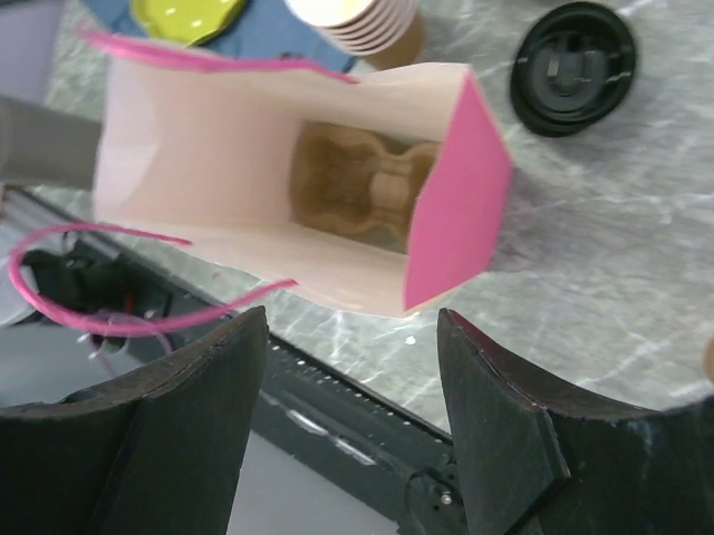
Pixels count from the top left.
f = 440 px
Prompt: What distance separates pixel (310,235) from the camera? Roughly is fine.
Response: 411 millimeters

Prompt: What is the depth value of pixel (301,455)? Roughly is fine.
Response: 527 millimeters

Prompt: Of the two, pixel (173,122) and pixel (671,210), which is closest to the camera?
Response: Pixel (173,122)

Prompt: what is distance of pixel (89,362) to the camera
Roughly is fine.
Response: 661 millimeters

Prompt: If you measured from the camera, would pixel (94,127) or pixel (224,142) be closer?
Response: Pixel (224,142)

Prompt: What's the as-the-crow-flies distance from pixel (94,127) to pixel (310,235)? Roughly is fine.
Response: 420 millimeters

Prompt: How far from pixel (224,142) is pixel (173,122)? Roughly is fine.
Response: 50 millimeters

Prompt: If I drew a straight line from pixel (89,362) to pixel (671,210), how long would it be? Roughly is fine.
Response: 768 millimeters

